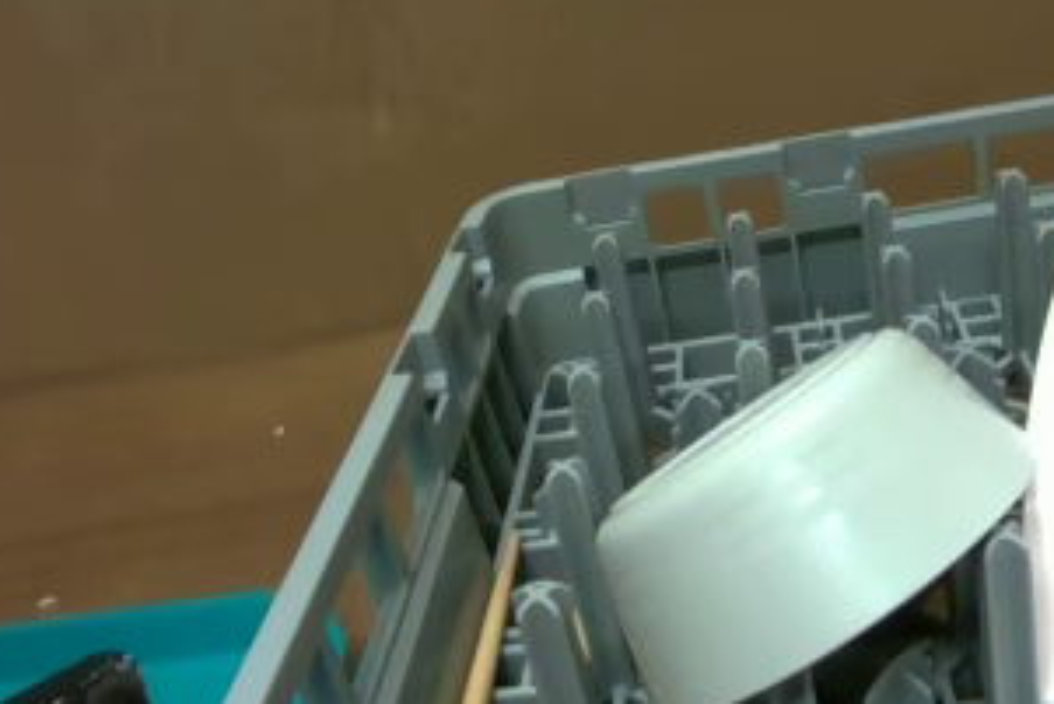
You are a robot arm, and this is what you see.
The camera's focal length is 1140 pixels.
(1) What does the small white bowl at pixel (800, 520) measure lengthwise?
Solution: 0.098 m.
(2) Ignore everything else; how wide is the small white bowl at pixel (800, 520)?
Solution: 0.053 m.
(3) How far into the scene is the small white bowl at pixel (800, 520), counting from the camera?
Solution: 0.238 m.
